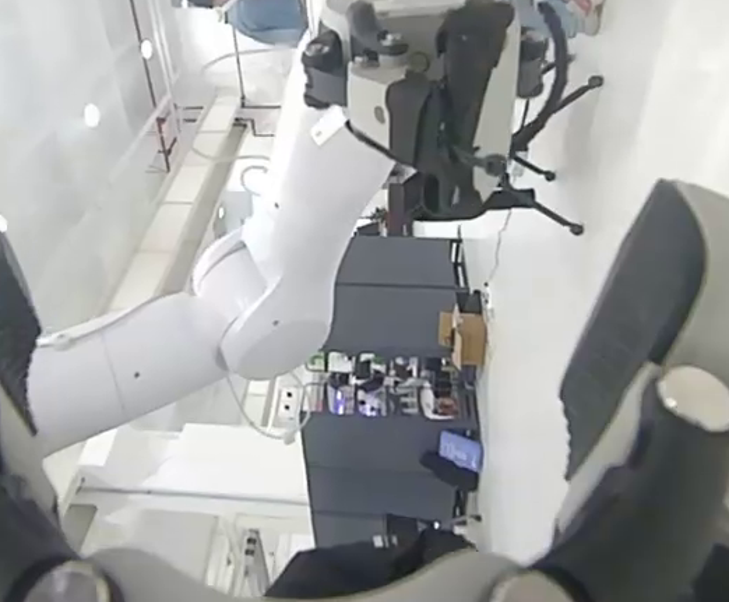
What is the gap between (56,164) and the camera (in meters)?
5.628

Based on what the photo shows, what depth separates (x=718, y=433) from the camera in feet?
0.247

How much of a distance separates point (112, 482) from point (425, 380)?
119.18 inches

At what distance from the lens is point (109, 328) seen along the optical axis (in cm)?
51.4

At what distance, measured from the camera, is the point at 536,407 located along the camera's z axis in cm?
338.2

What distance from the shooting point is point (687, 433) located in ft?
0.247

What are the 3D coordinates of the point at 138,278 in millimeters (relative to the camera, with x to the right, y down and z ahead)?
(-2460, -288, 6582)

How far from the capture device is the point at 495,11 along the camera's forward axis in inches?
6.34

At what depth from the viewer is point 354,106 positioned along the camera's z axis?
19.4 cm

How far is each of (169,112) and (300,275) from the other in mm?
7240

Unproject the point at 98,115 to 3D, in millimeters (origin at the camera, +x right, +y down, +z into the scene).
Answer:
(-2830, -1975, 6076)

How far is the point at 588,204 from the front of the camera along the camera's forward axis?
2.570 meters

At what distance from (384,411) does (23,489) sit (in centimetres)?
490.1

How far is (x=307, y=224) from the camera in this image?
453mm

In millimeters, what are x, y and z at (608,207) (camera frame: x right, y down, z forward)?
(885, -371, 2356)

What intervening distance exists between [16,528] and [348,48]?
185mm
